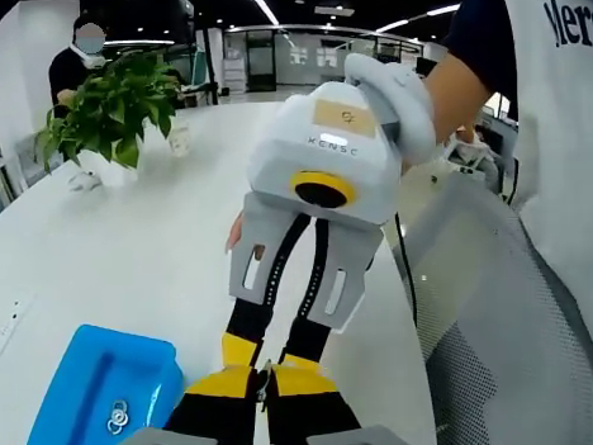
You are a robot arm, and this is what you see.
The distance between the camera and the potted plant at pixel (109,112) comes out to 419 mm.
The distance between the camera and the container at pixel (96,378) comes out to 194 mm.
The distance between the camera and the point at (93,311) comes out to 272 mm.
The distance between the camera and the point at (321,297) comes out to 146 mm.
